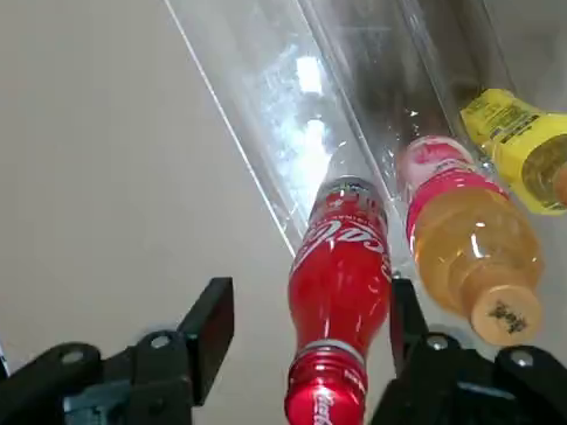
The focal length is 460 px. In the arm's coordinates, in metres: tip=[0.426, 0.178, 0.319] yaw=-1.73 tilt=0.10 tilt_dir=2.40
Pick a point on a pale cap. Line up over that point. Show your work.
Pale cap: at (505, 313)
Going straight down, the gripper lands at: (339, 188)
Offset right in the image ≈ 0.074 m
Offset up in the image ≈ -0.021 m
Image right, in the arm's axes = (cos(yaw), sin(yaw)) = (cos(-1.73), sin(-1.73)) = (-0.159, -0.987)
Image up, in the arm's axes = (-sin(yaw), cos(yaw)) = (0.987, -0.159)
Move = offset right · image right + offset up · image up = 0.074 · (-0.159, -0.987) + (-0.021) · (0.987, -0.159) = (-0.032, -0.070) m
Target = tip + move = (0.426, 0.178) + (-0.032, -0.070) = (0.394, 0.108) m
Length of the move = √((-0.032)² + (-0.070)²) = 0.077 m
Lined up to begin with (within 0.02 m)? 0.077 ≥ 0.02, so no
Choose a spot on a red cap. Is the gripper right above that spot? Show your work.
Red cap: at (326, 401)
Going straight down, the gripper lands at: (339, 188)
Offset right in the image ≈ 0.005 m, after correcting for the viewing angle (in raw pixels, the point is left of the landing spot)
Offset up in the image ≈ -0.027 m
Image right, in the arm's axes = (cos(yaw), sin(yaw)) = (cos(-1.73), sin(-1.73)) = (-0.159, -0.987)
Image up, in the arm's axes = (-sin(yaw), cos(yaw)) = (0.987, -0.159)
Move = offset right · image right + offset up · image up = 0.005 · (-0.159, -0.987) + (-0.027) · (0.987, -0.159) = (-0.027, -0.001) m
Target = tip + move = (0.426, 0.178) + (-0.027, -0.001) = (0.399, 0.177) m
Length of the move = √((-0.027)² + (-0.001)²) = 0.027 m
Lined up (within 0.02 m)? 0.027 ≥ 0.02, so no
